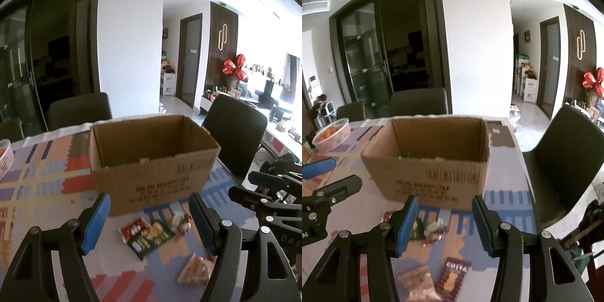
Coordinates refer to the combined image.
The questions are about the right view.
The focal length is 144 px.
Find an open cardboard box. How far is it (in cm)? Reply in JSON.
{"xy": [433, 176], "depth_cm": 22.7}
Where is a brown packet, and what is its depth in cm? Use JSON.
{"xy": [453, 276], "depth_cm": 18.8}
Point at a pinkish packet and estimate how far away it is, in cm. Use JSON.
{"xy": [417, 279], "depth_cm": 17.6}
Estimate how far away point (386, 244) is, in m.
0.062
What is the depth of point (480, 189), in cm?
23.1
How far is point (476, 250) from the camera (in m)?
0.230
